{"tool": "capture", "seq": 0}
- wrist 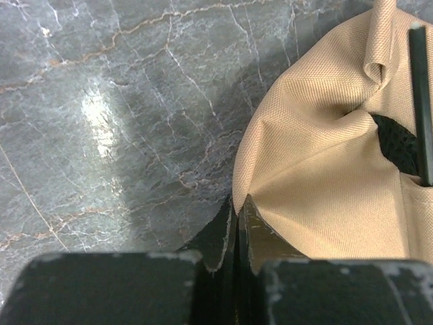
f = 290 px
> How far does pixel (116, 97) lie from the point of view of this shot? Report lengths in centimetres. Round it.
Looks like 12 cm.
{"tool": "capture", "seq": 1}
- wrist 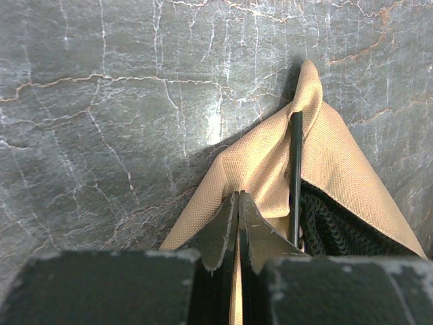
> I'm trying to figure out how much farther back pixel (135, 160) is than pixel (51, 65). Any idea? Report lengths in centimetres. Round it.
Approximately 2 cm.
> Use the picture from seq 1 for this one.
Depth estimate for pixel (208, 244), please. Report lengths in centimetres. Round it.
8 cm, roughly.
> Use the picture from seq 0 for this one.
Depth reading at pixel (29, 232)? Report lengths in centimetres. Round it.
It's roughly 14 cm from the lens.
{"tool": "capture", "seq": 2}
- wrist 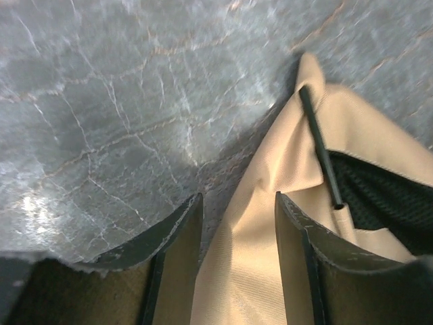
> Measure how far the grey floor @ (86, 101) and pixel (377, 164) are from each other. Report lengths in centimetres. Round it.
I'd say 19 cm.
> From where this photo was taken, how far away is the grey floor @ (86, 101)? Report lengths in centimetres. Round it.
Estimated at 14 cm.
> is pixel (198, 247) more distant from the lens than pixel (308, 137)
nope
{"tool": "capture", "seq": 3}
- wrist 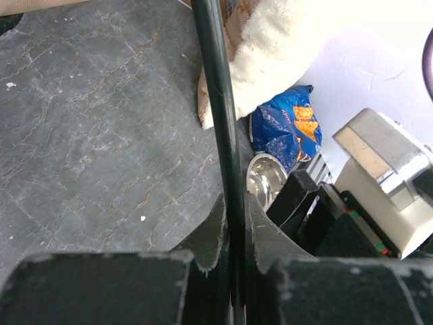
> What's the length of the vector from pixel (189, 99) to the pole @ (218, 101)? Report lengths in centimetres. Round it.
43 cm or so.
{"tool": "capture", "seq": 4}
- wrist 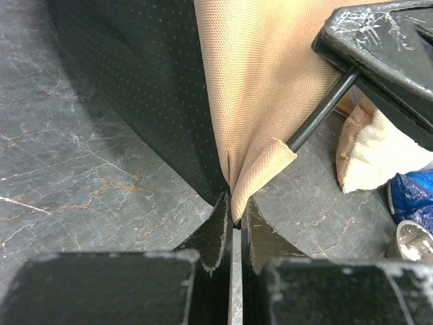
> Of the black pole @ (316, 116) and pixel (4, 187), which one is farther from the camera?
It's pixel (4, 187).
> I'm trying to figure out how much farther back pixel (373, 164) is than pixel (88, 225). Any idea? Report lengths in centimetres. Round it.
18 cm behind.
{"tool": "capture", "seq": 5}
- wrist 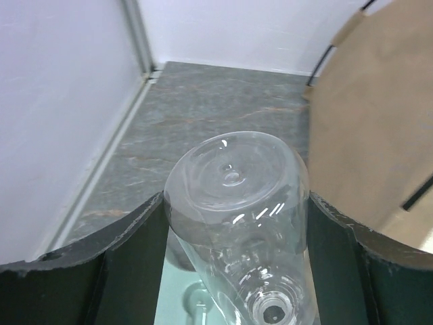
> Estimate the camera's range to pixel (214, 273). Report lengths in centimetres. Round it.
It's 15 cm away.
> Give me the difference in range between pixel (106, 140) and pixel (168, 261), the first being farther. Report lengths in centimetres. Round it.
Pixel (106, 140) is farther by 23 cm.
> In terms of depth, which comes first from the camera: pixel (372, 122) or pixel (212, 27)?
It looks like pixel (372, 122) is nearer.
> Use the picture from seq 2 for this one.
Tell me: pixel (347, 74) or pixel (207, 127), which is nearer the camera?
It's pixel (207, 127).
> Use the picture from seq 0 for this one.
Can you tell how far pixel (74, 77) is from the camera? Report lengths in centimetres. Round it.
Its depth is about 12 cm.
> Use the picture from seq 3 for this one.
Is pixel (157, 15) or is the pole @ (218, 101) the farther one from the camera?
Pixel (157, 15) is more distant.
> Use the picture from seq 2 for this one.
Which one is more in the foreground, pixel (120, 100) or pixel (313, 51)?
Pixel (120, 100) is closer to the camera.
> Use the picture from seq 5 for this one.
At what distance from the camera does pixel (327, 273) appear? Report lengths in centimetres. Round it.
Maybe 10 cm.
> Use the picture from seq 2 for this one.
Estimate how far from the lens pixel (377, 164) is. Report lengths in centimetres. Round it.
Maybe 20 cm.
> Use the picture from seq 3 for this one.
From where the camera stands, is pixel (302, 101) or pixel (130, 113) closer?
Pixel (130, 113) is the nearer one.
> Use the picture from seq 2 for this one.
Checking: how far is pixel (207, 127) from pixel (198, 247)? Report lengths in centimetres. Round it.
7 cm or so.
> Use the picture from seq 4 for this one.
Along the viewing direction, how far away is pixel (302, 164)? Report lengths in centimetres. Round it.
48 cm.
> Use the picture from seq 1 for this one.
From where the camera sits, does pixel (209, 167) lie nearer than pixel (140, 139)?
nope
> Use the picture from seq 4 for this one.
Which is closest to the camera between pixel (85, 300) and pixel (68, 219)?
pixel (85, 300)
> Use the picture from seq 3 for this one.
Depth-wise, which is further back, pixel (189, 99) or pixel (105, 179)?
Pixel (189, 99) is more distant.
